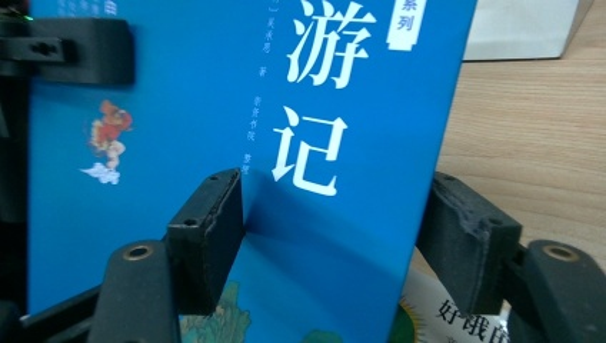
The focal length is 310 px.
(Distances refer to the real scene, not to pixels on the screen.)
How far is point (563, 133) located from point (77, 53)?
21.7cm

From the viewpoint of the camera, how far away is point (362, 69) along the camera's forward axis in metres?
0.078

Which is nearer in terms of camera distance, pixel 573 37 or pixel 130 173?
pixel 130 173

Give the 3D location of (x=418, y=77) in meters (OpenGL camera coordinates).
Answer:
(0.027, 0.022, -0.073)

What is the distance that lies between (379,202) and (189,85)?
78 mm

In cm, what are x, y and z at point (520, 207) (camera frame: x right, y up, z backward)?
(10.0, -1.7, -14.1)

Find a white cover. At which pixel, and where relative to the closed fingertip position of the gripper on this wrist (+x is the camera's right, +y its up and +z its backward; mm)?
[448, 315], offset (47, -49, -7)

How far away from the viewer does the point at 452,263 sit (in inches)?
2.97

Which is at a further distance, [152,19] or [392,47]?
[152,19]

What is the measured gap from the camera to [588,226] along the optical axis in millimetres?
124

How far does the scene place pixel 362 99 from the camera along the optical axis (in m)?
0.079

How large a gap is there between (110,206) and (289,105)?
0.089 meters

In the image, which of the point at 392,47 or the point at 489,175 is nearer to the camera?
the point at 392,47

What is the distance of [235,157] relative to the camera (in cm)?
9.5

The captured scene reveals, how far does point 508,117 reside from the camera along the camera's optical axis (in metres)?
0.174

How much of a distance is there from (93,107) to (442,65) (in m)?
0.137

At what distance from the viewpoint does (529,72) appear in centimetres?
18.6

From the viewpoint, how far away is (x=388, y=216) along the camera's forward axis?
79 mm
